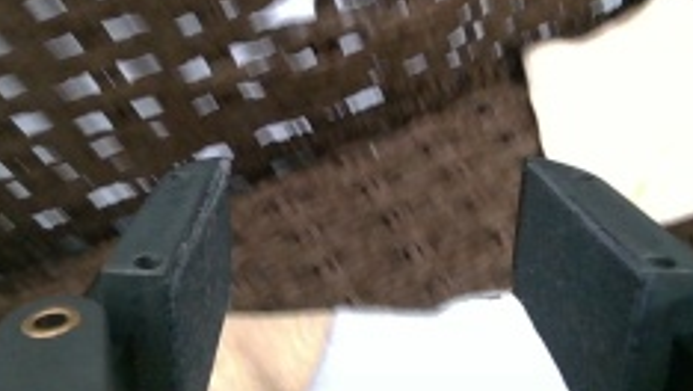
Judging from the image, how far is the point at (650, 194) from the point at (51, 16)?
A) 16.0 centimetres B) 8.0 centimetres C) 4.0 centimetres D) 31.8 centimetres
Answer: A)
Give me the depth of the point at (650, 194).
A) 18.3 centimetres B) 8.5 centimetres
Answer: A)
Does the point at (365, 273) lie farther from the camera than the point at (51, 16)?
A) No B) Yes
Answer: B)
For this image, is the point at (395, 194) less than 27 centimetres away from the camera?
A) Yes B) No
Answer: A)
